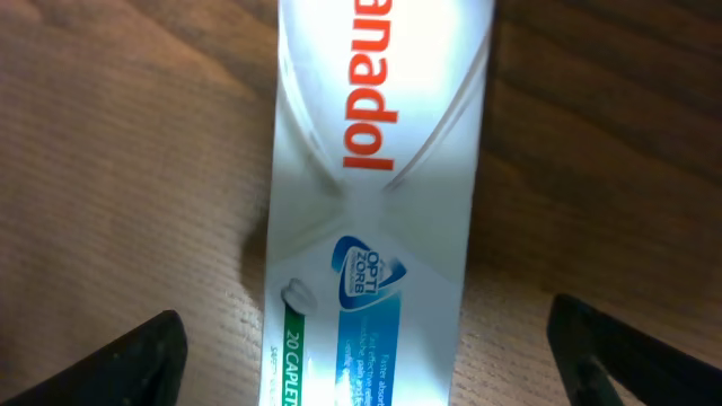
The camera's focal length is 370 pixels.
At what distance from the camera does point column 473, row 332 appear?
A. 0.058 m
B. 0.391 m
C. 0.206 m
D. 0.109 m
D
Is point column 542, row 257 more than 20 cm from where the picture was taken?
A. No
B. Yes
A
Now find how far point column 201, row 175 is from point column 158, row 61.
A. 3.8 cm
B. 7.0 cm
A
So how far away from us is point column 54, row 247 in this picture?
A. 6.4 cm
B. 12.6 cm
B
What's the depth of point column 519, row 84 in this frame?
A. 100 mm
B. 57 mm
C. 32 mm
A
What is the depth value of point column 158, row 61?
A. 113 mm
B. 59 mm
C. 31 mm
A
